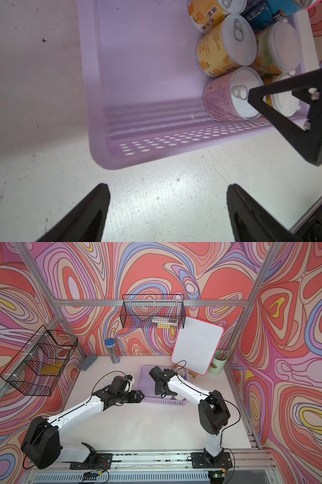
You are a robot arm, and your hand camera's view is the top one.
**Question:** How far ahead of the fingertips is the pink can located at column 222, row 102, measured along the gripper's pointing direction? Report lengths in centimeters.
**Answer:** The pink can located at column 222, row 102 is 13.7cm ahead.

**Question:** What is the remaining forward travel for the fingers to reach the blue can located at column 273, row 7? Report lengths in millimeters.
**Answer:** 196mm more.

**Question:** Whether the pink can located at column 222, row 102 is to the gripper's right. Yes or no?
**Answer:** Yes.

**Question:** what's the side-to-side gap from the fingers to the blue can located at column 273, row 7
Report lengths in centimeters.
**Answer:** It comes to 15.9cm to the right.

